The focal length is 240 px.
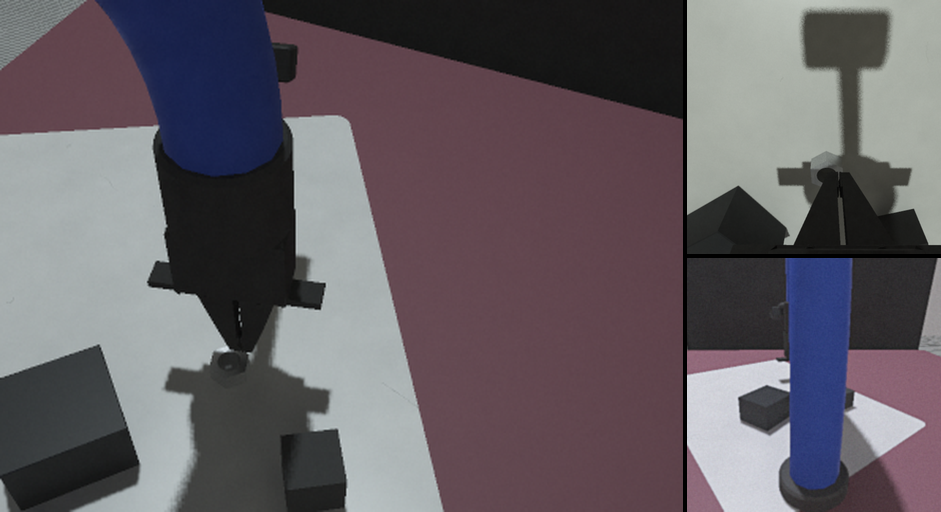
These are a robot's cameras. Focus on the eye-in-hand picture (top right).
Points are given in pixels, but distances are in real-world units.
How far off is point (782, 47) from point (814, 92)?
0.037 meters

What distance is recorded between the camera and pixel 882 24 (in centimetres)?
14.7

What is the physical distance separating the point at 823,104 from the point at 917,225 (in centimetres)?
14.1

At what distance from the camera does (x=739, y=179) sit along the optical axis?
214 millimetres

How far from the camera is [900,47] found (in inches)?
6.03

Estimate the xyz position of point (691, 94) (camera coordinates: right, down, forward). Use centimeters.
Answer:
(-8.8, -2.4, 17.6)

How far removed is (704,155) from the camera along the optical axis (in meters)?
0.203

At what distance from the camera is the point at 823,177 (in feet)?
0.659

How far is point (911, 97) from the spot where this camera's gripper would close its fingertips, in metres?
0.080

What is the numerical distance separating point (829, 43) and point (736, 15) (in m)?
0.060

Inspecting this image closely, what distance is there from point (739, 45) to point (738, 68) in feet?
0.050

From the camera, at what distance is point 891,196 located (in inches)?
8.58

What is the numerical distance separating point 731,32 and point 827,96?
0.247 ft

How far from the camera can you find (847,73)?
0.536 ft

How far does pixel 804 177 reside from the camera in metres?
0.211

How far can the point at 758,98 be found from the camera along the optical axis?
17.6cm

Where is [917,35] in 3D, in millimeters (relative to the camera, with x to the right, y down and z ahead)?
(66, -59, 149)

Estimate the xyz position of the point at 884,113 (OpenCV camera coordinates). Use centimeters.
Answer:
(5.3, -1.1, 17.7)

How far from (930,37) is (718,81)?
146 mm
